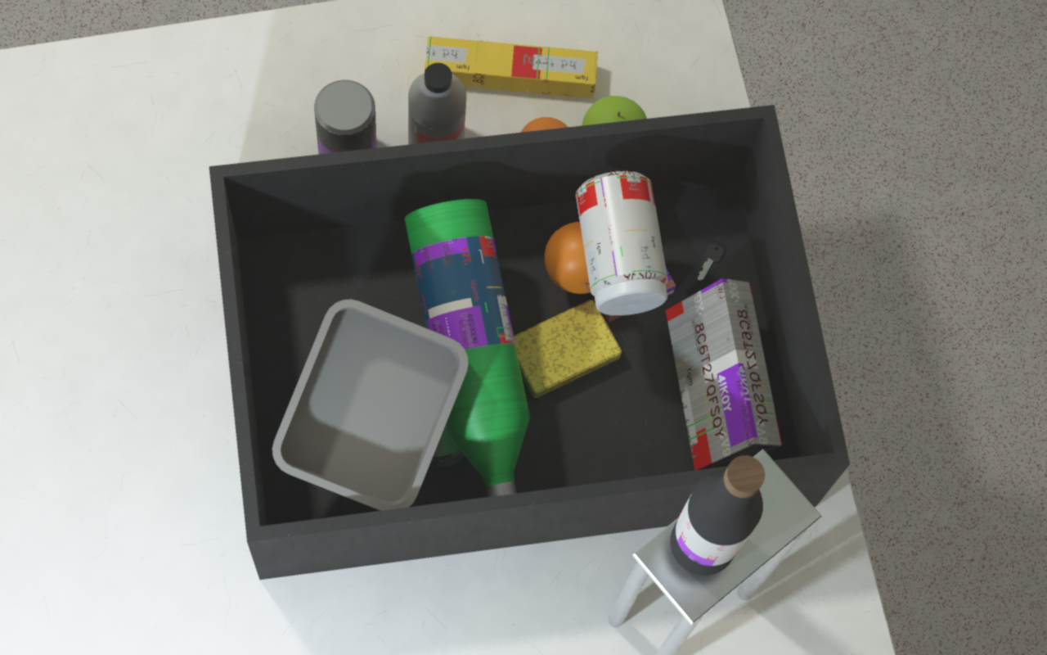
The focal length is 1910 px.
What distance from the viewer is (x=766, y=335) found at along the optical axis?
6.985ft

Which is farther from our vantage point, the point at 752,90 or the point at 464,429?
the point at 752,90

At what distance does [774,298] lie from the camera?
2086mm

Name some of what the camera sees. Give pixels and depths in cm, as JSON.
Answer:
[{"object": "bottle", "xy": [719, 517], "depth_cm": 155.9}]

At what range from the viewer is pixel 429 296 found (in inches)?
78.22

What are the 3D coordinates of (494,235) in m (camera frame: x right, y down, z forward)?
(-0.033, -0.103, 2.151)

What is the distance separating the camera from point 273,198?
2044 millimetres

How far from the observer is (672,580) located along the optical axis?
67.16 inches

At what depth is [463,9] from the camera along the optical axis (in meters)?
2.25

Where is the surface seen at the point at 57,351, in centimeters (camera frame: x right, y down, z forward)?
(-50.6, 2.6, 207.8)

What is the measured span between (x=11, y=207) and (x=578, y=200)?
639mm

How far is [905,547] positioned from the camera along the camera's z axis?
8.925 ft

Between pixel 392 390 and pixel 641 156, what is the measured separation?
385 millimetres

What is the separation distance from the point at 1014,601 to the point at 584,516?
1.00 metres

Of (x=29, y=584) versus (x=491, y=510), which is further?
(x=29, y=584)

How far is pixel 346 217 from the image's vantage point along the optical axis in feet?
6.96

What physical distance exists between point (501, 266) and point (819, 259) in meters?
0.86

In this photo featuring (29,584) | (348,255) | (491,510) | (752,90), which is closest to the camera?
(491,510)
